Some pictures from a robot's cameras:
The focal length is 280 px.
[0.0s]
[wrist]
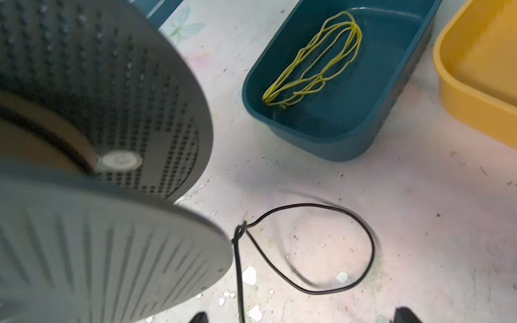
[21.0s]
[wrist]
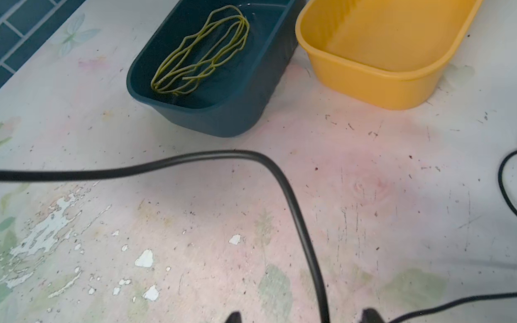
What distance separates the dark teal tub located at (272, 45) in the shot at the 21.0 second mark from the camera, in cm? The distance between the camera and the dark teal tub located at (272, 45) in the shot at the 21.0 second mark comes out to 31.0 cm.
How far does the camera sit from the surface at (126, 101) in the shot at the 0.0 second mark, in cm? In camera coordinates, the surface at (126, 101) in the shot at the 0.0 second mark has a depth of 11.5 cm.
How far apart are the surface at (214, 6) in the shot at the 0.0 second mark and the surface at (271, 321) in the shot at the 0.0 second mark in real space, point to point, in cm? The real-world distance between the surface at (214, 6) in the shot at the 0.0 second mark and the surface at (271, 321) in the shot at the 0.0 second mark is approximately 53.3 cm.
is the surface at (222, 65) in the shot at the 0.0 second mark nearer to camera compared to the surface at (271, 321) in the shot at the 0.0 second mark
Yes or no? No
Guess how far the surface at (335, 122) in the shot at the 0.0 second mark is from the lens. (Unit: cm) The depth of the surface at (335, 122) in the shot at the 0.0 second mark is 33.1 cm.
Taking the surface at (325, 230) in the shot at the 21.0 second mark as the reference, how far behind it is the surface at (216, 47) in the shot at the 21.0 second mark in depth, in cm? From the viewpoint, the surface at (216, 47) in the shot at the 21.0 second mark is farther than the surface at (325, 230) in the shot at the 21.0 second mark by approximately 16.9 cm.
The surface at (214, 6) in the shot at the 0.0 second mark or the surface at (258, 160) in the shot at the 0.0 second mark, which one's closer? Looking at the surface at (258, 160) in the shot at the 0.0 second mark and the surface at (214, 6) in the shot at the 0.0 second mark, the camera sits closer to the surface at (258, 160) in the shot at the 0.0 second mark.
